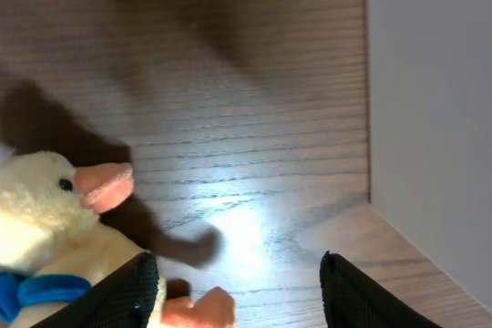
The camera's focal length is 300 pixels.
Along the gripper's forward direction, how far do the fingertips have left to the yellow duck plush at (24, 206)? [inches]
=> I'd say 0.8 in.
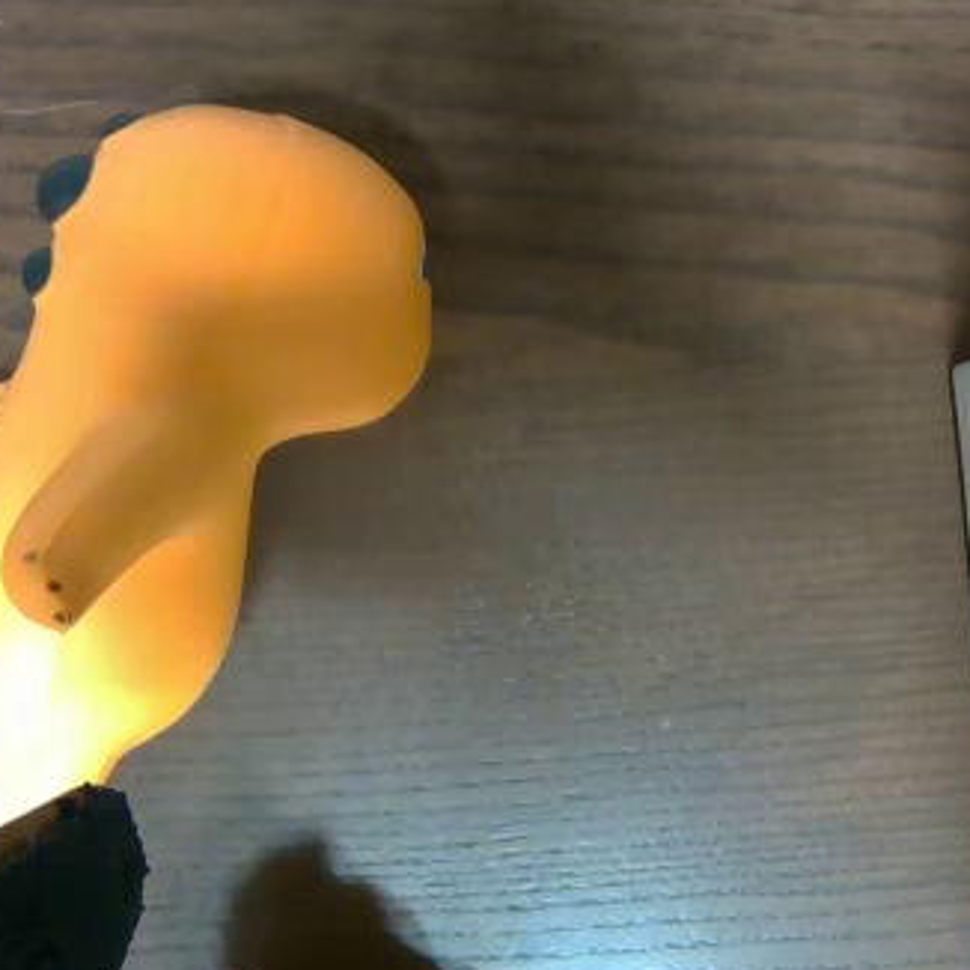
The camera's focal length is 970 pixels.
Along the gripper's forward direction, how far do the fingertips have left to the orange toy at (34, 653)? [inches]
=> I'd say 2.2 in.
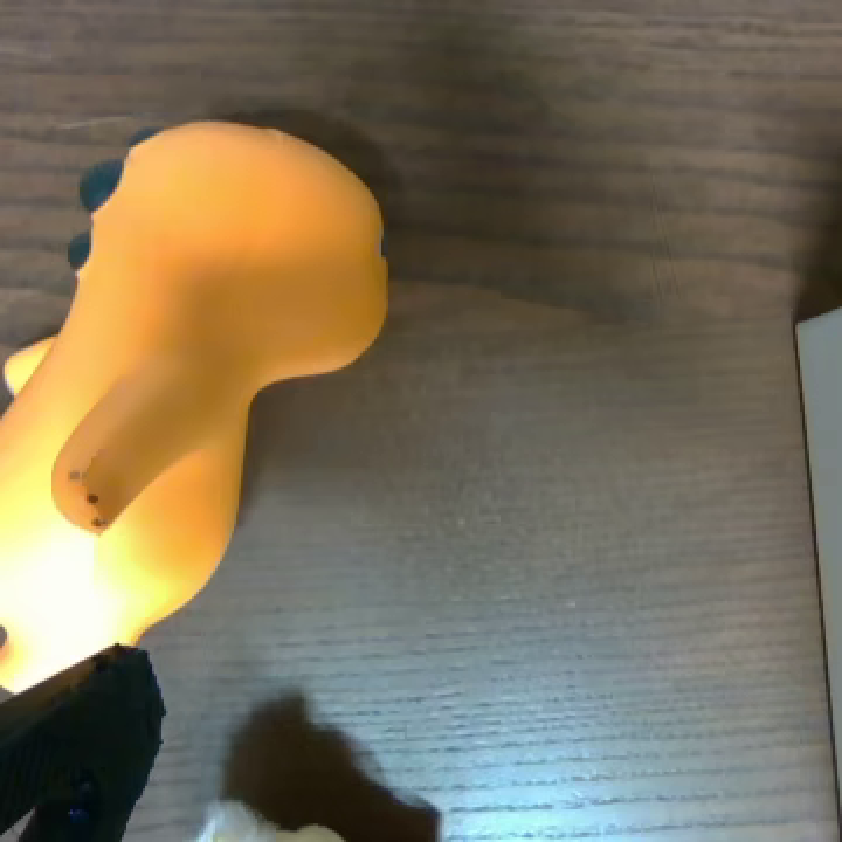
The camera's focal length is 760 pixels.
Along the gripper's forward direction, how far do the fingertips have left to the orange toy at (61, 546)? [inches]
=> I'd say 2.2 in.
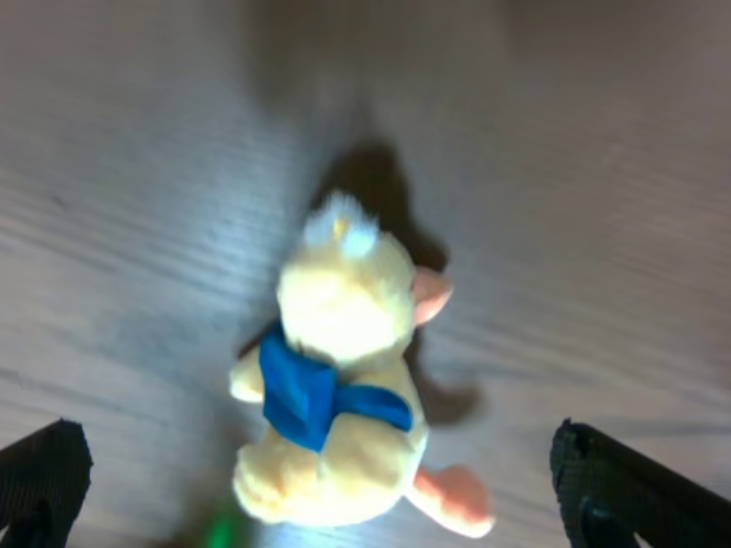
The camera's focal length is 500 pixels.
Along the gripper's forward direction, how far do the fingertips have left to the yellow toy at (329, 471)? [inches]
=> I'd say 1.4 in.
